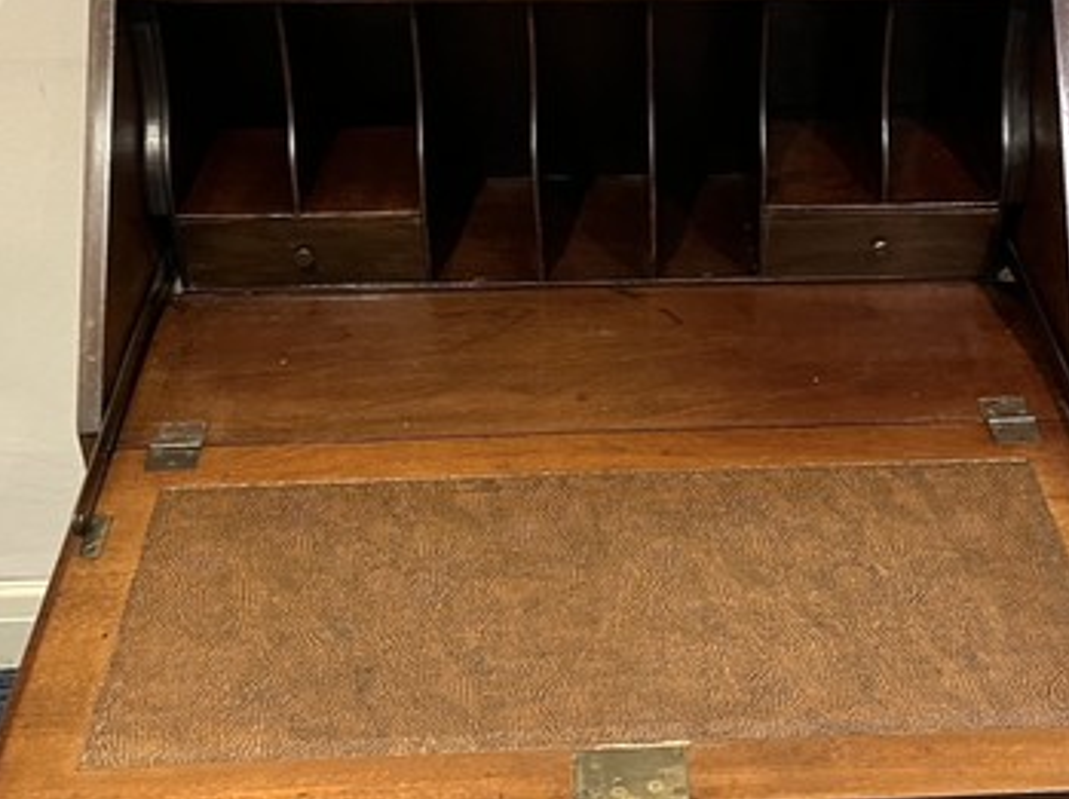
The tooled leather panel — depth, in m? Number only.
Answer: 1.49
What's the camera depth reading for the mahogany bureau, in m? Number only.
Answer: 1.71
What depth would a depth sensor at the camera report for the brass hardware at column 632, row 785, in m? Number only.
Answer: 1.39
